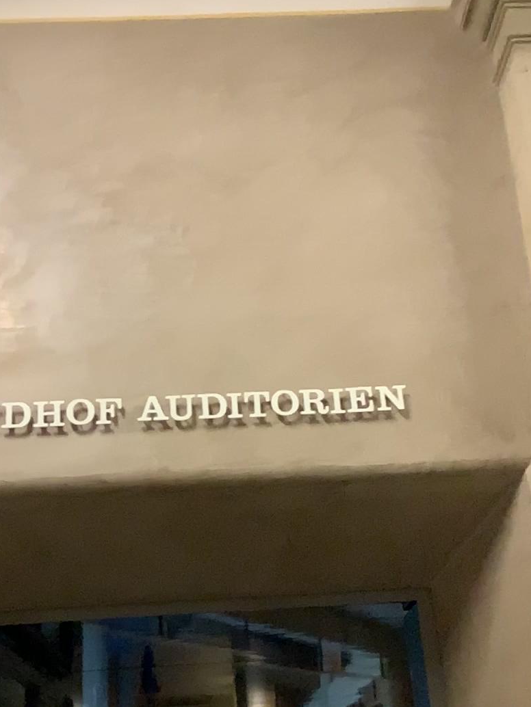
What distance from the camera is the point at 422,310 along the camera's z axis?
304 centimetres

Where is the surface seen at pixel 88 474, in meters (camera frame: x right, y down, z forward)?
(-0.45, 0.31, 2.74)

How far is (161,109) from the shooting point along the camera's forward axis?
3.29 m

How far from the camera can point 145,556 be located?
9.86 ft

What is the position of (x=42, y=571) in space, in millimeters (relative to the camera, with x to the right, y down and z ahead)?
(-626, 612, 3018)

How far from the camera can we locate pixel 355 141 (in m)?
3.27

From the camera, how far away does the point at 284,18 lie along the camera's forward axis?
347 cm

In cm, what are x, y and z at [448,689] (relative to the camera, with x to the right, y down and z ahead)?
(53, 98, 313)

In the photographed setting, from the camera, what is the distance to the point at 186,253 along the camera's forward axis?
307 cm

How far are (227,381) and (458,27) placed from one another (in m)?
1.38

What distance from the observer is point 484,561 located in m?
3.00

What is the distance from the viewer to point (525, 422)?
2904 millimetres

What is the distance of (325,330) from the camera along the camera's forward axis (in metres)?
2.99

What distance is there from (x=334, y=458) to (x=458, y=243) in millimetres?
754

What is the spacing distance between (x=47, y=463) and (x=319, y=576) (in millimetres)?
906
